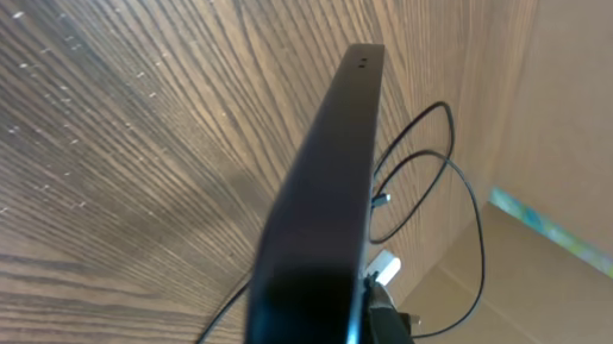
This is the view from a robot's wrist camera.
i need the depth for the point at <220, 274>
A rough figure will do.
33 centimeters
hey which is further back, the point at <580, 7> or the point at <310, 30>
the point at <580, 7>
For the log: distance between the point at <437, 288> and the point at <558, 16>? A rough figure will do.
64 centimeters
